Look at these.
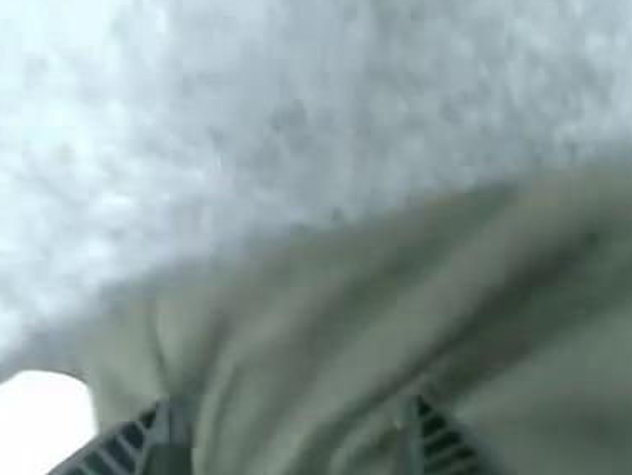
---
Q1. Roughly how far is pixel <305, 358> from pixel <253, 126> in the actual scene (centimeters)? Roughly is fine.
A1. 6 cm

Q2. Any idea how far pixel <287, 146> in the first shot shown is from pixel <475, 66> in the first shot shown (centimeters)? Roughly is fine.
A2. 5 cm

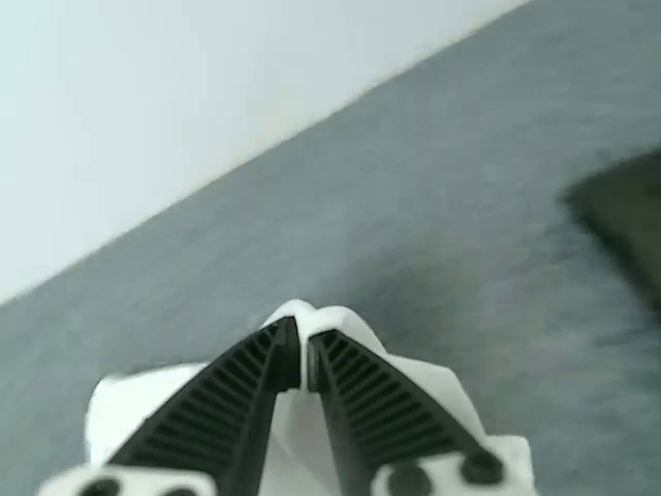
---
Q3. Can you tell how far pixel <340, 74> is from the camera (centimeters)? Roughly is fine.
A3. 48 cm

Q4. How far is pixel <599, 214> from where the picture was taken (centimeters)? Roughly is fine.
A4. 32 cm

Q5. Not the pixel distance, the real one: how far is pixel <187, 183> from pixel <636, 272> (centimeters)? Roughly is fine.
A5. 38 cm

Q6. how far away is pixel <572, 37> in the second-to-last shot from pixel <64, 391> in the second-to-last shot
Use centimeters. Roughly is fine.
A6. 15 cm

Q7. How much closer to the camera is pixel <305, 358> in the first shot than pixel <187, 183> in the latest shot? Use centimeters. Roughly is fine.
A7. 27 cm

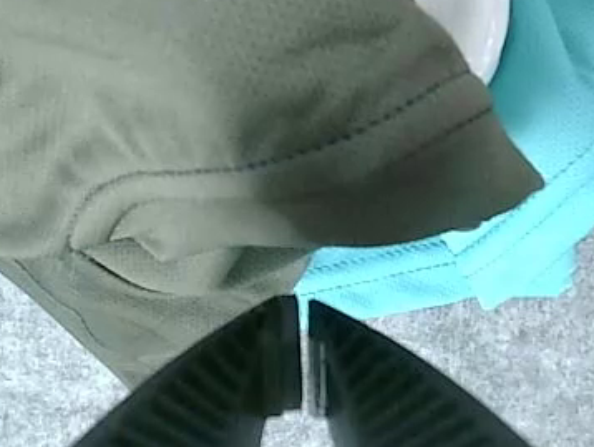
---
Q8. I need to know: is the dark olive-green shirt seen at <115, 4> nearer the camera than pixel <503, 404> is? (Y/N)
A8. Y

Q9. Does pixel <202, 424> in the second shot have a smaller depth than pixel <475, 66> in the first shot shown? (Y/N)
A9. Y

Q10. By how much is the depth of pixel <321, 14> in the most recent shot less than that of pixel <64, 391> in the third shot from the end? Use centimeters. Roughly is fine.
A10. 7 cm

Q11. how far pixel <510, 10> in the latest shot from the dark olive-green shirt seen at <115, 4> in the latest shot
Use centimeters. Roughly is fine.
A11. 9 cm

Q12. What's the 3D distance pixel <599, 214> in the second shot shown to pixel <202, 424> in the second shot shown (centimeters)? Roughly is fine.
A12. 32 cm

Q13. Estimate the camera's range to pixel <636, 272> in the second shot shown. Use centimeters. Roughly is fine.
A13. 30 cm

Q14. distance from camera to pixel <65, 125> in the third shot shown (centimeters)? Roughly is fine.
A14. 14 cm

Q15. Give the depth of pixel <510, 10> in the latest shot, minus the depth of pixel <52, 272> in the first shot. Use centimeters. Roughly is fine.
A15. -3 cm

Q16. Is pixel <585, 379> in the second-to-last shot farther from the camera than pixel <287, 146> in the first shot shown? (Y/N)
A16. Y

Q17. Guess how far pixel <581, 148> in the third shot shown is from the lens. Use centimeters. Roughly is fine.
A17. 16 cm

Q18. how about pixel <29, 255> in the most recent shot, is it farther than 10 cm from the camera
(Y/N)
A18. Y

